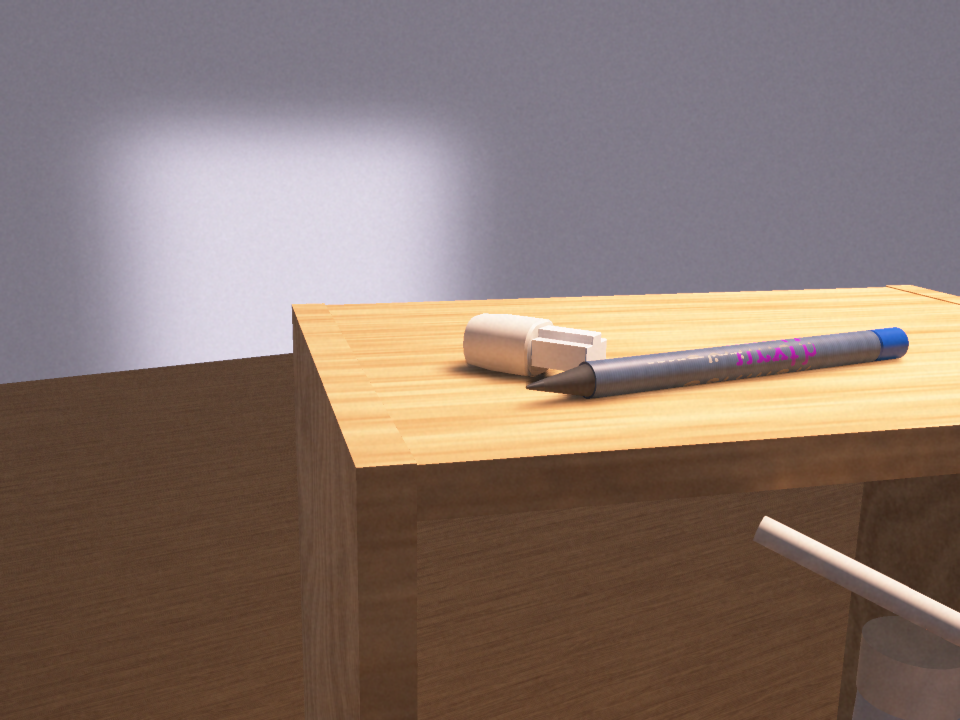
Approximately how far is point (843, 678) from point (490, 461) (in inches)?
12.66

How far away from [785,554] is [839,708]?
28.8 centimetres

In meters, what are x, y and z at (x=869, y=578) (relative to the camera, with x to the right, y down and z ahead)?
(0.075, 0.042, 0.187)

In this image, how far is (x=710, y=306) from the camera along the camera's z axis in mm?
344

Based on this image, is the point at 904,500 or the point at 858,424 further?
the point at 904,500

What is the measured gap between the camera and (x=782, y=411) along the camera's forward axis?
0.22 meters

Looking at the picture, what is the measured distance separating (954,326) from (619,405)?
156 millimetres

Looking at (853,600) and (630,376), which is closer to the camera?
(630,376)

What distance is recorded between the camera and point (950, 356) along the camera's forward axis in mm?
272

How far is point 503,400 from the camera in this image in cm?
22.2

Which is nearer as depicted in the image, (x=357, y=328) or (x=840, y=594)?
(x=357, y=328)

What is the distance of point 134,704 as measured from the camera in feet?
6.42

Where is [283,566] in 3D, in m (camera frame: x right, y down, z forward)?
(-0.523, 0.549, 2.576)

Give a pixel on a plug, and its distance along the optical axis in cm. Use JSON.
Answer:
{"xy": [528, 345], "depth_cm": 23.7}

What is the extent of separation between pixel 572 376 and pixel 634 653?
2.09 m

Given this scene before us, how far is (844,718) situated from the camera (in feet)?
1.42

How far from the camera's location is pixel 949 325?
0.32m

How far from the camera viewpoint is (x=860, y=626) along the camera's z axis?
0.42 meters
